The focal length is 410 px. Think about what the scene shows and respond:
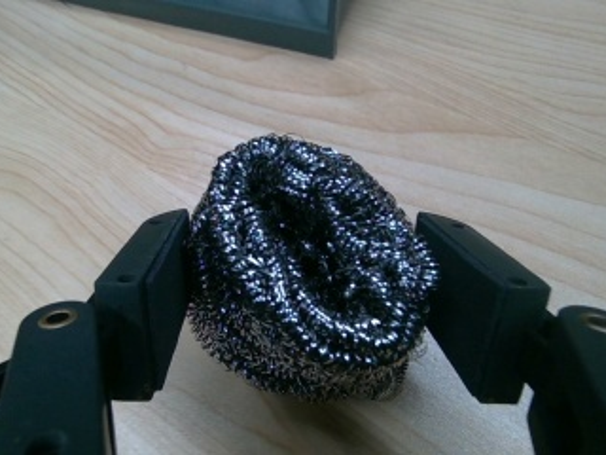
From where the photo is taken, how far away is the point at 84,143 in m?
0.168

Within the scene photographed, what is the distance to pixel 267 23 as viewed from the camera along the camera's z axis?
0.186 m

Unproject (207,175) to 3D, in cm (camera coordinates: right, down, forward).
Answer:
(-3.7, -2.0, 15.7)

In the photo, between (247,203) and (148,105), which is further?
(148,105)

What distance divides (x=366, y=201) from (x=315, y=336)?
1.25 inches

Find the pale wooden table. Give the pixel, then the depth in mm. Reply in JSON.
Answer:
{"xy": [0, 143], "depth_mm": 170}

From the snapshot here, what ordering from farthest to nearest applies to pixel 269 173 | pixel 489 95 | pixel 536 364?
pixel 489 95 → pixel 269 173 → pixel 536 364

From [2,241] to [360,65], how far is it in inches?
6.41

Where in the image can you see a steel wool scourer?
(313, 272)

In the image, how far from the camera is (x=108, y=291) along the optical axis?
6.5 cm

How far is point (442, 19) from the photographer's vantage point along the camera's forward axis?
0.654ft

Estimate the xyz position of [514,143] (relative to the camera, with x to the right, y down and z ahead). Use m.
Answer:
(0.078, -0.031, 0.160)

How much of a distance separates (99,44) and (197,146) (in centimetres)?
9.6

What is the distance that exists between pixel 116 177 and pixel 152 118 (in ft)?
0.108

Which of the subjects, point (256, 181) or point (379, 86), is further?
point (379, 86)

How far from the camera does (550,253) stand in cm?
13.6

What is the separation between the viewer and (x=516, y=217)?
14.3 centimetres

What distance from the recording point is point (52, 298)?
13.2 cm

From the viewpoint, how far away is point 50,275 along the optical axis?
5.35 inches
